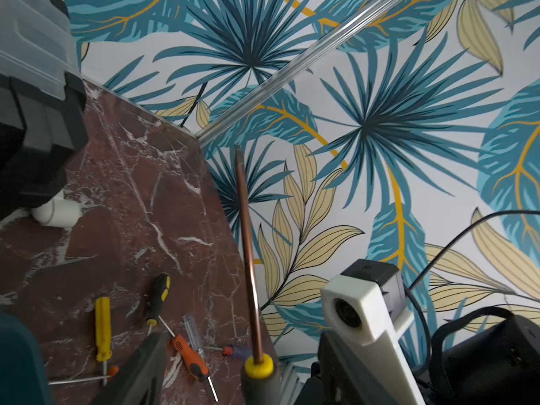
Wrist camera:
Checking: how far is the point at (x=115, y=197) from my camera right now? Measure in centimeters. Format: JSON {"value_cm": 39}
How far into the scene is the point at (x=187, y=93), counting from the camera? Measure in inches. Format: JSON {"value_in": 26}
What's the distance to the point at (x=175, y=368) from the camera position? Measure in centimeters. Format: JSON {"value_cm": 37}
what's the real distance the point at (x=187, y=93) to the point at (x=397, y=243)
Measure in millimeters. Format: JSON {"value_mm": 668}
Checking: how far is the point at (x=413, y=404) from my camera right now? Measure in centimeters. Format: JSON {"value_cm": 16}
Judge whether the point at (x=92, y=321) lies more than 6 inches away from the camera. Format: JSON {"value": true}
